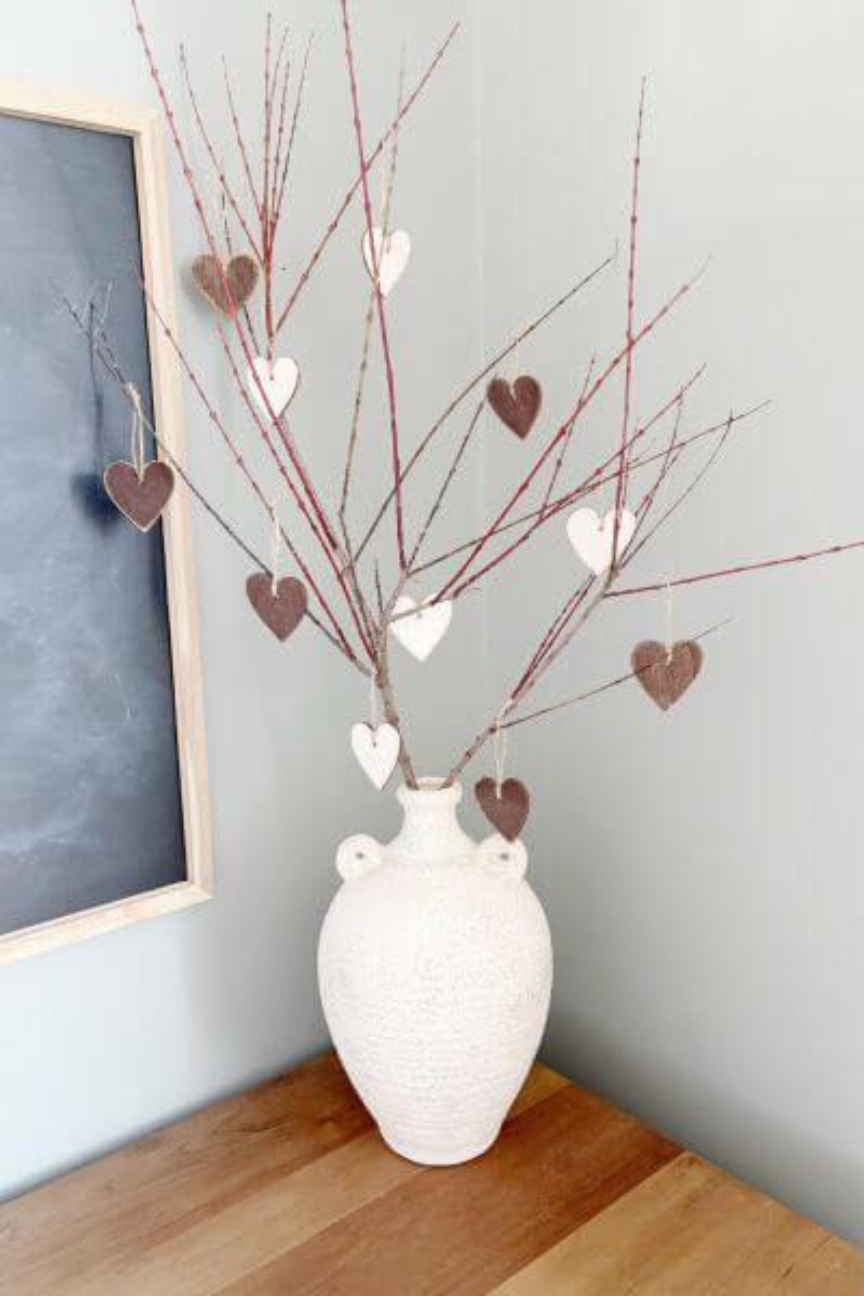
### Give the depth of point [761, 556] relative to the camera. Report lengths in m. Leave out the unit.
1.37

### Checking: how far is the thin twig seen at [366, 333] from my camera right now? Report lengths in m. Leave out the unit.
1.38

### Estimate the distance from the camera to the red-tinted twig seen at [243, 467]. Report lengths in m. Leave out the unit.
1.30

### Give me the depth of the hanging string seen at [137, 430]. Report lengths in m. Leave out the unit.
1.33

